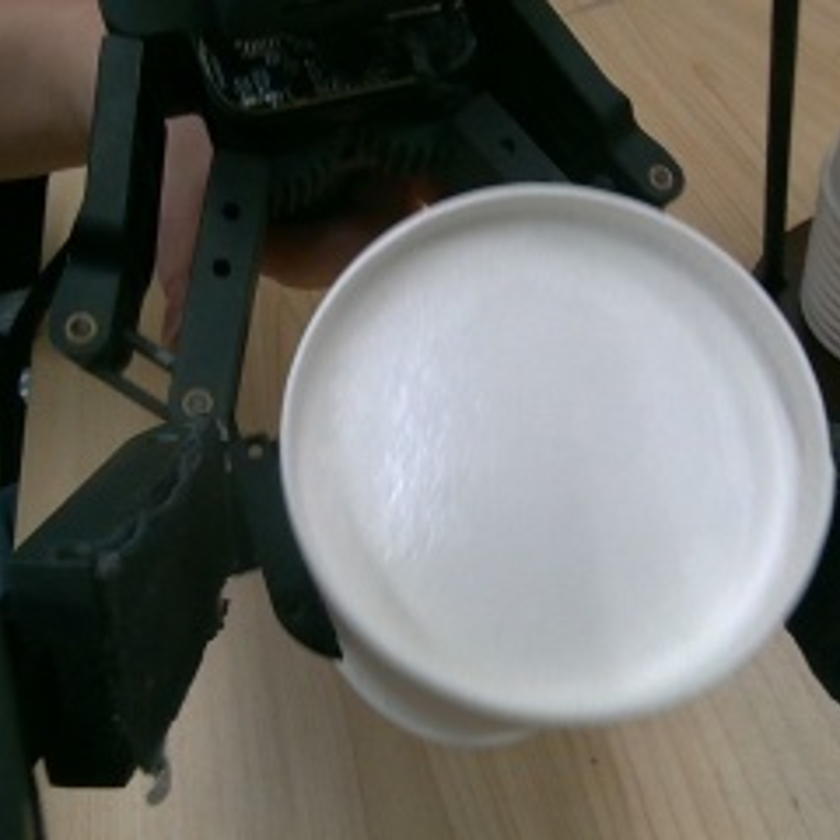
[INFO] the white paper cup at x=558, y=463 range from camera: 7.7 cm
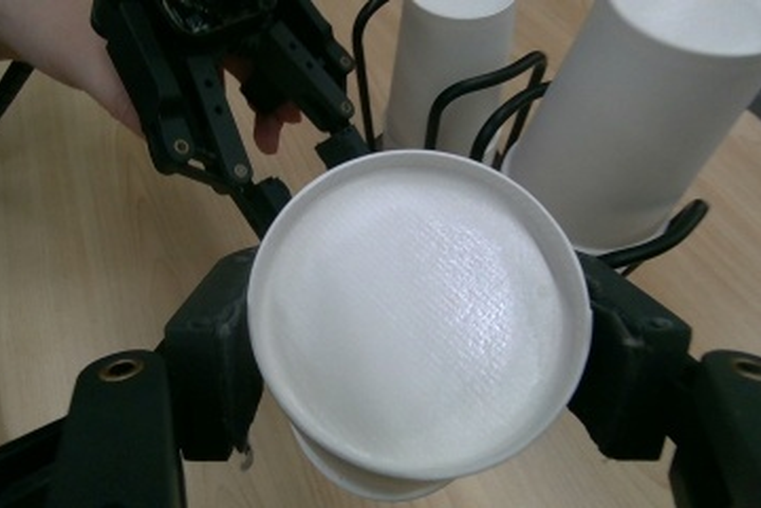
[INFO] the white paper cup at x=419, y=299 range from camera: 7.5 cm
